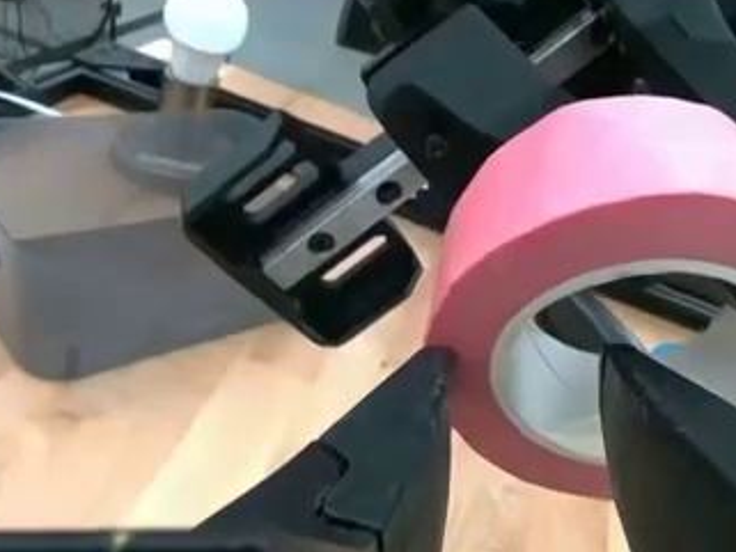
Tell me the distance from the viewpoint to point (533, 186). [cm] -> 10.0
What is the range offset of point (404, 108) behind point (688, 83) in cm? -> 2.5
What distance is point (567, 452) from the camera at in cm? -> 11.8
Is the separation between point (535, 500) and the camera under 29 cm? -> no
How far is point (535, 500) to point (567, 452) in cm? -> 32.0
What's the depth to point (503, 129) in cm? -> 14.0
How far off is point (390, 509) from point (533, 186) in cm? -> 5.3
